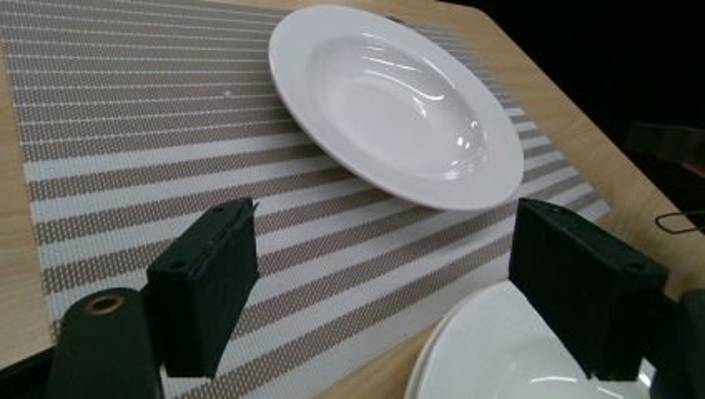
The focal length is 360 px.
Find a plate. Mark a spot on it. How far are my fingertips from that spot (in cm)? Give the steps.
Where the fingertips would meet: pixel (383, 223), depth ≈ 11.4 cm
Plate: pixel (389, 103), depth ≈ 30.9 cm
Ahead = object depth − fingertip depth = 30.9 − 11.4 = 19.5 cm
Right of the fingertips ≈ 2.2 cm
Down from the fingertips ≈ -9.0 cm
Distance = √(ahead² + right² + down²) = √(19.5² + 2.2² + (-9.0)²) = 21.6 cm
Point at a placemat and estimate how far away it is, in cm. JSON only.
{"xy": [162, 135], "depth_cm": 20.3}
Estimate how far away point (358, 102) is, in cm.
29.1
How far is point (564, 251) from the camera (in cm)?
7.6
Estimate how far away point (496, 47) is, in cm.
51.5
